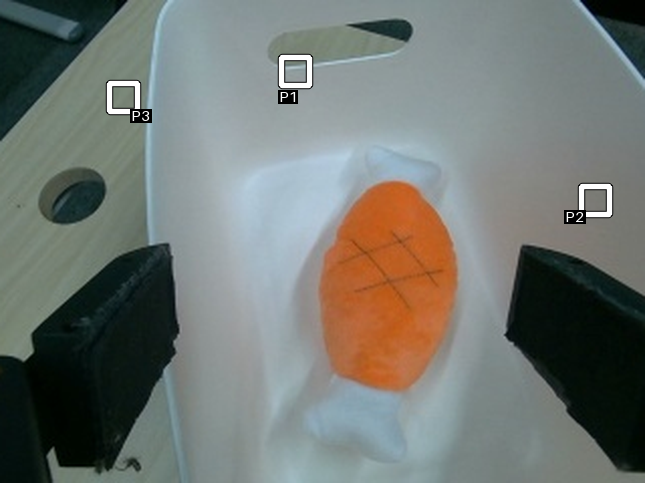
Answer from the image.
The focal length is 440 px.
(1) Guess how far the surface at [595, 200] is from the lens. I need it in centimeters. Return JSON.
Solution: {"answer_cm": 21.9}
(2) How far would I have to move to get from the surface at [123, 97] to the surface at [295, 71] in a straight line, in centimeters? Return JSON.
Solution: {"answer_cm": 17.1}
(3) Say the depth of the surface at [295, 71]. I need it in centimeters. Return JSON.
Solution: {"answer_cm": 26.6}
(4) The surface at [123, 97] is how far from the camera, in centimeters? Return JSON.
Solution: {"answer_cm": 35.2}
